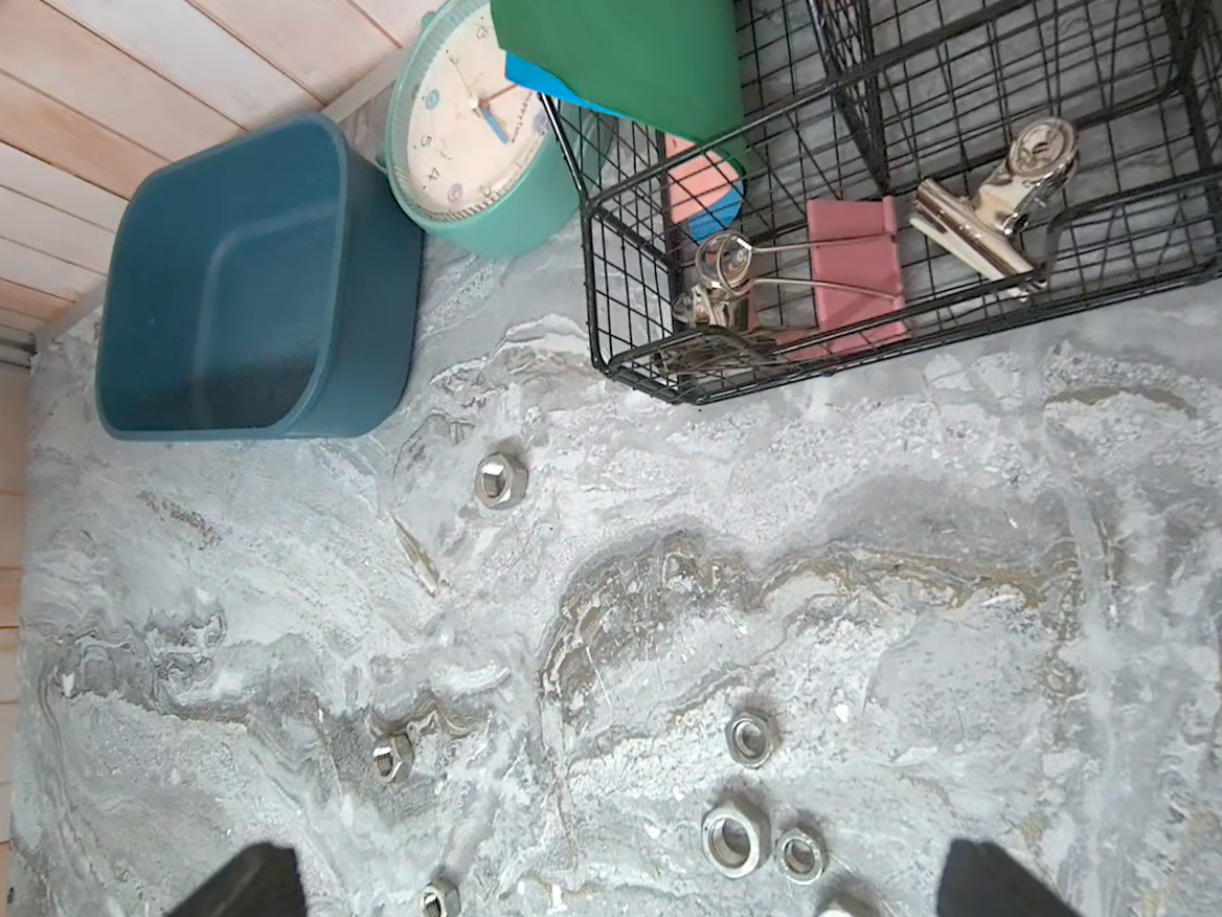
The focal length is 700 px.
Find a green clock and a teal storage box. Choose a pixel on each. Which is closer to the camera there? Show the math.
Green clock: at (481, 184), depth: about 35.3 cm
Teal storage box: at (265, 263), depth: about 49.9 cm
Comparison: 35.3 < 49.9
Closer to the camera: green clock
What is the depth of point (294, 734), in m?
0.427
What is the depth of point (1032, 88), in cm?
24.9
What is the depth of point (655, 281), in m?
0.329
